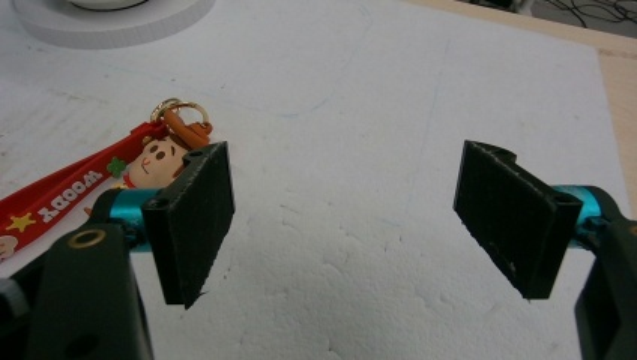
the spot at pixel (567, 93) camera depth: 24.4 centimetres
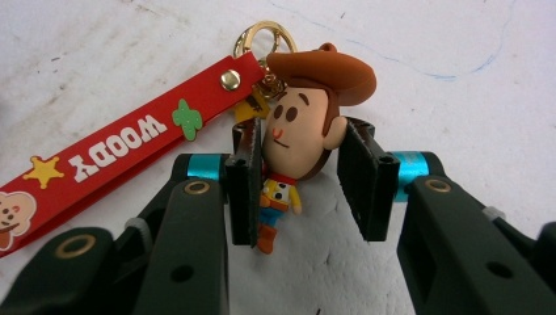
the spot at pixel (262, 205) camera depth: 9.1 centimetres
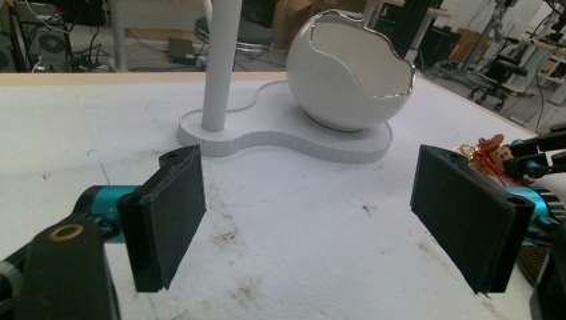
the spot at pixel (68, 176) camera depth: 19.4 centimetres
